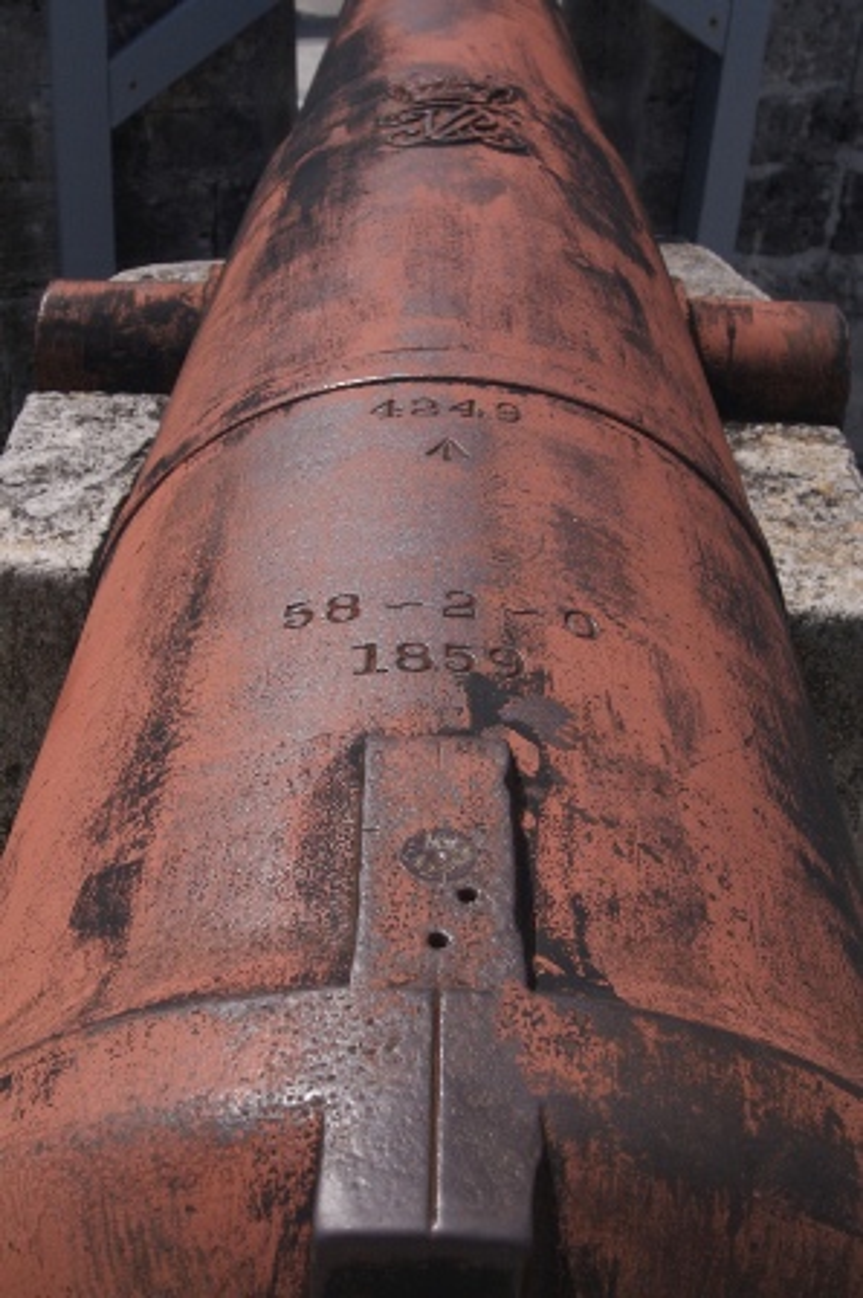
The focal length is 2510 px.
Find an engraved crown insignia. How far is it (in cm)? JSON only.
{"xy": [453, 114], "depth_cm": 275.8}
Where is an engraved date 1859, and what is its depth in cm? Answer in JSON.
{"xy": [435, 659], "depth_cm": 195.0}
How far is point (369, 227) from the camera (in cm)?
254.7
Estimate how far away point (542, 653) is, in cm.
196.4
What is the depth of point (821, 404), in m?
3.204
